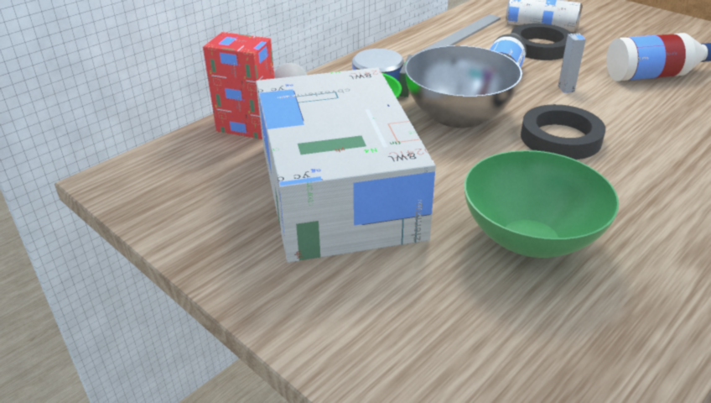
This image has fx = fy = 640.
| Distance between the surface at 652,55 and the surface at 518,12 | 29 cm |
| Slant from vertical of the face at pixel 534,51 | 0 degrees |
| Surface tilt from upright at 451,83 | 41 degrees |
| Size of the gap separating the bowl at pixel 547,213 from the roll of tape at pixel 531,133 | 11 cm |
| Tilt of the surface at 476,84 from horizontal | 51 degrees |
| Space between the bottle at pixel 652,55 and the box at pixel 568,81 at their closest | 8 cm |
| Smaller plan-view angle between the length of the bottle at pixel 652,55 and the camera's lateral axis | 9 degrees |
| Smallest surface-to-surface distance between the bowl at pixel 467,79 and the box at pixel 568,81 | 10 cm |
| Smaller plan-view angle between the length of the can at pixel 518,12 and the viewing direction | 69 degrees |
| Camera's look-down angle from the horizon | 37 degrees |
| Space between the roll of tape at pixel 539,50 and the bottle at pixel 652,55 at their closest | 7 cm |
